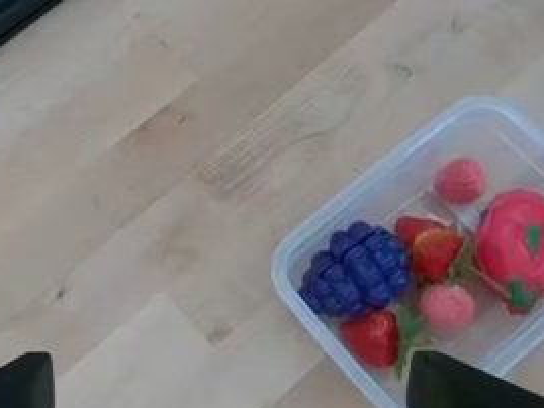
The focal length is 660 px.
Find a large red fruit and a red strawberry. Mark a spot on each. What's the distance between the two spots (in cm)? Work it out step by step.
Large red fruit: pixel (520, 243), depth: about 34.6 cm
Red strawberry: pixel (439, 245), depth: about 35.2 cm
Difference in the image plane: about 4.1 cm
Depth difference = 35.2 - 34.6 = 0.6 cm
Distance = sqrt(difference in the image plane^2 + depth difference^2) = sqrt(4.1^2 + 0.6^2) = 4.1 cm
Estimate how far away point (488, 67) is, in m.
0.43
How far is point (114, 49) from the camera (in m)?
0.45
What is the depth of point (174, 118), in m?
0.43
